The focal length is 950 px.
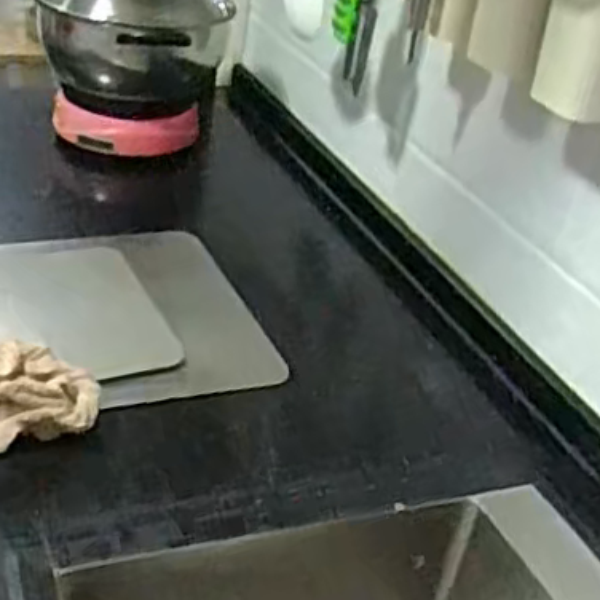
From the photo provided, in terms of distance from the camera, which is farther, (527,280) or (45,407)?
(527,280)

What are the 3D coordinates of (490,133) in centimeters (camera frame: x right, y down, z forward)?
(18.8, -16.7, 95.8)

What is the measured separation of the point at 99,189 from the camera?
1.222m

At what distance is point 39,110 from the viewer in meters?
1.253

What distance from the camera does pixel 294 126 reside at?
1.221 meters

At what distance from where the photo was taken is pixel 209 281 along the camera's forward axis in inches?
38.98

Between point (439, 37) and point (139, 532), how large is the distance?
1.791 ft

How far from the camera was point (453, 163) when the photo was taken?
103.6 cm

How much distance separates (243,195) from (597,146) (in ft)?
1.678

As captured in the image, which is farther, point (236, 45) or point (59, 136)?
point (236, 45)

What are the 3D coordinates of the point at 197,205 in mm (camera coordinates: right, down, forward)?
(-133, -123, 1217)

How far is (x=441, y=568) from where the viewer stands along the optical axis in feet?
2.718

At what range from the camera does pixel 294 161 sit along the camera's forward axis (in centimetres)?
119.9

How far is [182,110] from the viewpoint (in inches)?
48.43

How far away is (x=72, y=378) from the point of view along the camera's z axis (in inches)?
30.40

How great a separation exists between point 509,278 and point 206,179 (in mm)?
411

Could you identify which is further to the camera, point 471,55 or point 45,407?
point 471,55

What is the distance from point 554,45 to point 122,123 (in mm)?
596

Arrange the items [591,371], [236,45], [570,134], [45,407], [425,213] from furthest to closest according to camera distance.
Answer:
[236,45], [425,213], [591,371], [570,134], [45,407]

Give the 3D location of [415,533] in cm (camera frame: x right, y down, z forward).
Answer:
(9.3, 19.1, 81.5)

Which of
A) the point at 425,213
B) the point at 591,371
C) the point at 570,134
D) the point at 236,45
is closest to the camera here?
the point at 570,134

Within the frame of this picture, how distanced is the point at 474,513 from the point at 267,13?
94.0 cm

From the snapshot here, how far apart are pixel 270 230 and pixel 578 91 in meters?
0.502
